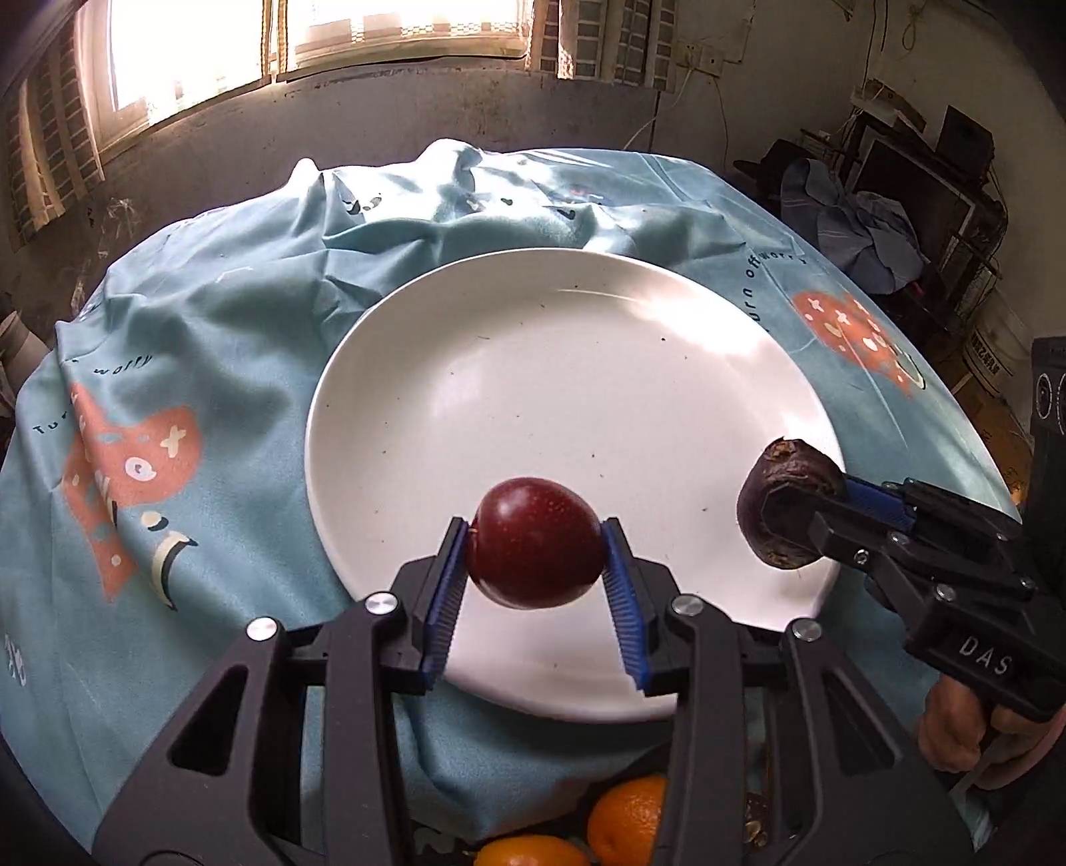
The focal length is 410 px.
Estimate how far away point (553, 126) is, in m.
0.81
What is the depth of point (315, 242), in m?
0.28
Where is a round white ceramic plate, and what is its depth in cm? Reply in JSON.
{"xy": [608, 377], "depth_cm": 22.2}
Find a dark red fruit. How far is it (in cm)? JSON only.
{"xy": [534, 548], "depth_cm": 9.4}
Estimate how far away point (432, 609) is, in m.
0.08
